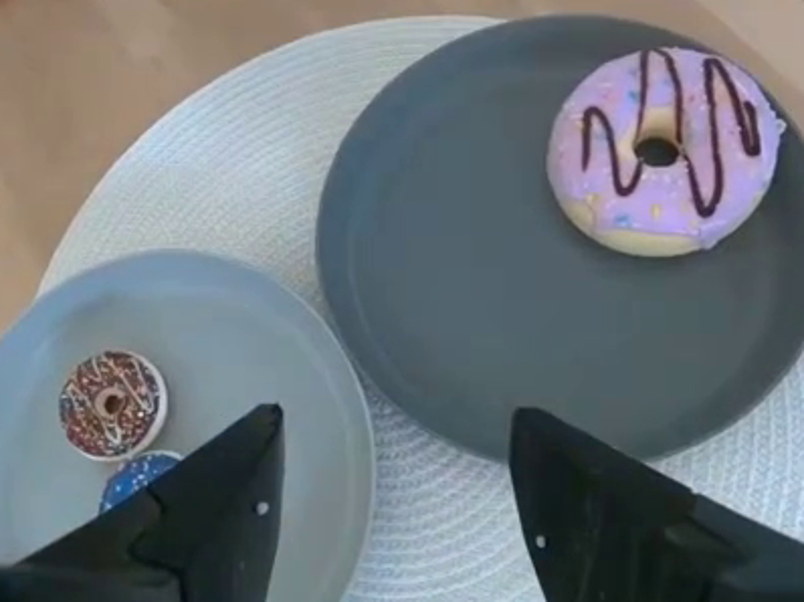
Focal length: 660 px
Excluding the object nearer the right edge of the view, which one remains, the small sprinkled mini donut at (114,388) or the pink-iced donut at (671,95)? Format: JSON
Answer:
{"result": "the small sprinkled mini donut"}
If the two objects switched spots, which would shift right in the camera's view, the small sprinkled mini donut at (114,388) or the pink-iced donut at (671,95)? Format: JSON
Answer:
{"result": "the small sprinkled mini donut"}
